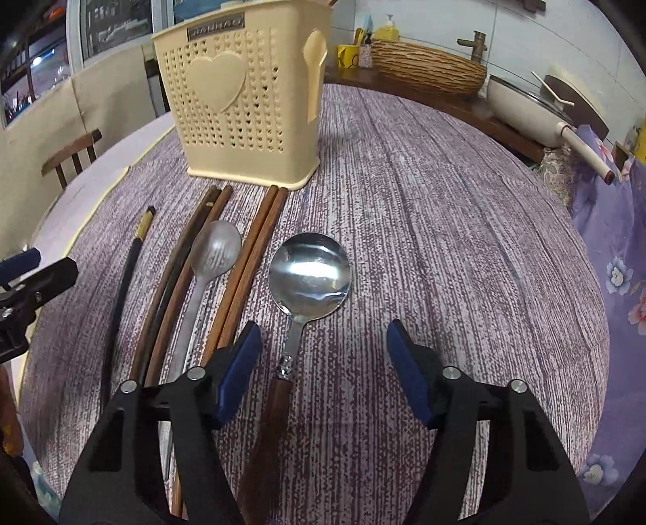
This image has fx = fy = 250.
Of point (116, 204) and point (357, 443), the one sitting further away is point (116, 204).
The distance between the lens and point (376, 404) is 0.10 metres.
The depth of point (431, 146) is 0.28 metres.
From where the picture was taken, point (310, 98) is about 0.17 metres away.
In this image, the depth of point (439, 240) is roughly 0.17 metres.
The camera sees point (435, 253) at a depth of 0.16 metres.
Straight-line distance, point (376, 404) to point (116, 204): 0.29 metres.
